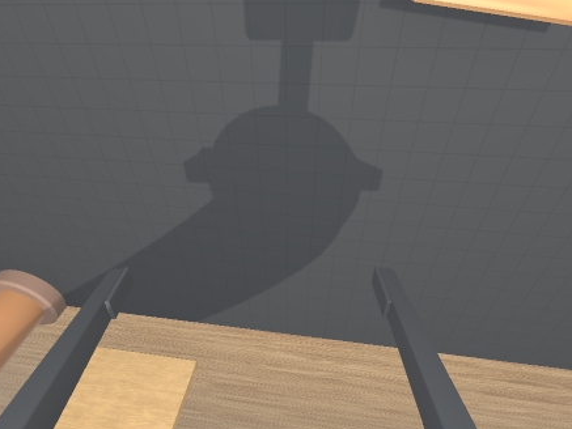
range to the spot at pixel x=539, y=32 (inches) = 7.0
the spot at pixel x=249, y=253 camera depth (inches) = 12.5
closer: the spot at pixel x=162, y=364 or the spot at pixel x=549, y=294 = spot at pixel x=549, y=294
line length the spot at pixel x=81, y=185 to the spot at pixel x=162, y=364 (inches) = 77.1
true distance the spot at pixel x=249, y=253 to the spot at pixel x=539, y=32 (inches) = 10.3
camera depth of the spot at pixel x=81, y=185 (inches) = 11.5
